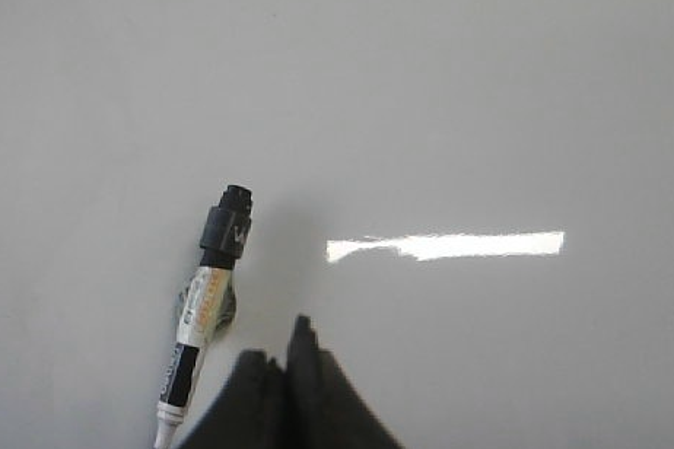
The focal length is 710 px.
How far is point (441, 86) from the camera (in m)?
0.382
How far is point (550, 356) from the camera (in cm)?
36.3
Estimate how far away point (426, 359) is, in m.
0.363
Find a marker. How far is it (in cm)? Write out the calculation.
Location: (226, 226)
Edge pixels: (180, 321), (213, 331)
Apparent size = sqrt((213 - 180)^2 + (331 - 321)^2) = 34 px
Physical size: about 1.7 cm
Depth = focal length * physical size / apparent size = 710 * 1.7 / 34 = 35.5 cm
